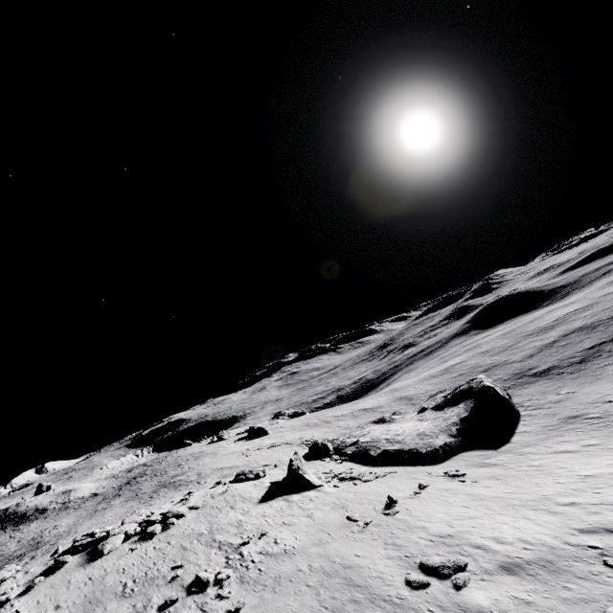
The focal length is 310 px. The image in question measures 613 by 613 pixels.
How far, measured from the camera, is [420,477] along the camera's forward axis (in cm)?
2722

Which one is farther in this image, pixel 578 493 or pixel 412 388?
pixel 412 388

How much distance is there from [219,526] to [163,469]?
47844 millimetres

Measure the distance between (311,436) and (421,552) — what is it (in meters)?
44.6

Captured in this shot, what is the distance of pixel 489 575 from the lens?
523 inches

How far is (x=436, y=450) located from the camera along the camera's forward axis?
1283 inches

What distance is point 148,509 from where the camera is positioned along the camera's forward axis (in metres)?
34.2

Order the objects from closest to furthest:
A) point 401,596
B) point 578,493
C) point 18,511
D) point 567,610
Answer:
1. point 567,610
2. point 401,596
3. point 578,493
4. point 18,511

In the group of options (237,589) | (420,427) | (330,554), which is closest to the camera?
(237,589)

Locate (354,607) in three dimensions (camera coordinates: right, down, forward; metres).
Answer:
(2.02, 12.58, 12.80)

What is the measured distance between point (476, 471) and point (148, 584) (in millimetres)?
24941

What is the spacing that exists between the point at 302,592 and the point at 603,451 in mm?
24393

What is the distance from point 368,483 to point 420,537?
10853mm

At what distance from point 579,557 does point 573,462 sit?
12.4 m

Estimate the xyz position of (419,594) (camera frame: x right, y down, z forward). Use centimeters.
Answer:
(474, 1212, 1291)

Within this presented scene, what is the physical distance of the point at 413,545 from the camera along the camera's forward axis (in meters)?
16.3

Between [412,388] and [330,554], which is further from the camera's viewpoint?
[412,388]

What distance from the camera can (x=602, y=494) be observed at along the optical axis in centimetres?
1766

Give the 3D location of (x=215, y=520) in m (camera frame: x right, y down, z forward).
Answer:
(-6.68, 15.79, 22.61)

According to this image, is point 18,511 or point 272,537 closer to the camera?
point 272,537

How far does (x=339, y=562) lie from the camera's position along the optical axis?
15953 millimetres

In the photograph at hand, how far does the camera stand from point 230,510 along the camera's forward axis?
24.1m

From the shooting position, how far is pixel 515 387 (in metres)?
50.9
